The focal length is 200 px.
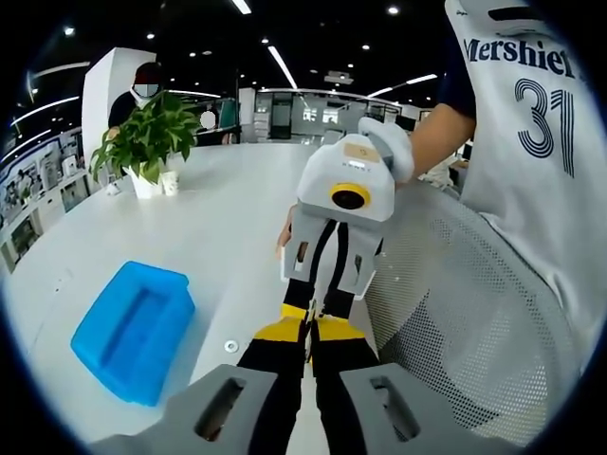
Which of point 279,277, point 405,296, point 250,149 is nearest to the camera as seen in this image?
point 405,296

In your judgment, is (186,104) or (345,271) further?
(186,104)

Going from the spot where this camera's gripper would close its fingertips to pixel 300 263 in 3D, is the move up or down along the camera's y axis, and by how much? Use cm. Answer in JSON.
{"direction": "up", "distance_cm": 3.0}

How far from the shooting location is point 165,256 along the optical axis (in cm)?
29.4

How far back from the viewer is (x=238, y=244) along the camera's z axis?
0.349 meters

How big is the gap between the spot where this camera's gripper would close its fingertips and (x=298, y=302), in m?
0.042

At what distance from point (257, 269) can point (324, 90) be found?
214.02 inches

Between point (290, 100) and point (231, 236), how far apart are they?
518.5 centimetres

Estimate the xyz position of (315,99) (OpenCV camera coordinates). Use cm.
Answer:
(21.0, -331.0, 435.3)

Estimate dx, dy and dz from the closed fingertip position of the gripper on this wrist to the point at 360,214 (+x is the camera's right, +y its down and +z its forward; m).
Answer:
(0.035, -0.069, 0.025)

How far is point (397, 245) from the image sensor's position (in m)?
0.272

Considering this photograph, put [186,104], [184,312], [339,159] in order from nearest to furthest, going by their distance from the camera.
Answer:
[339,159], [184,312], [186,104]

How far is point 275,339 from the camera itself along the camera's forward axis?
82 millimetres

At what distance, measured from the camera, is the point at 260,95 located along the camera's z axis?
4.256 m

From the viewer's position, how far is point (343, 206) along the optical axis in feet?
0.455

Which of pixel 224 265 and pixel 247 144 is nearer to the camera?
pixel 224 265

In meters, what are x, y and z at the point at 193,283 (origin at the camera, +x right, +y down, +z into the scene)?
(-0.166, 0.081, 0.253)

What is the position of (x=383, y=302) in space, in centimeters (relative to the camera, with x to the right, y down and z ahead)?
(10.6, 10.2, 25.0)

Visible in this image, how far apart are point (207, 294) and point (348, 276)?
197mm

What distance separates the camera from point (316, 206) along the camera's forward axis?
144 mm

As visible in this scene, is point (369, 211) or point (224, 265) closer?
point (369, 211)

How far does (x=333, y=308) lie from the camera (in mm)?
156

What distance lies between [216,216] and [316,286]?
29.3 cm

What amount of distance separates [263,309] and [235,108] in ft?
5.960

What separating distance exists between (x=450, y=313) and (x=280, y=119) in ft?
17.588

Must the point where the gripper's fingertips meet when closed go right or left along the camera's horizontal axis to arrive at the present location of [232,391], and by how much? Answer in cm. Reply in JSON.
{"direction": "left", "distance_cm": 2.7}

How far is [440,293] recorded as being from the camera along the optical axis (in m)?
0.187
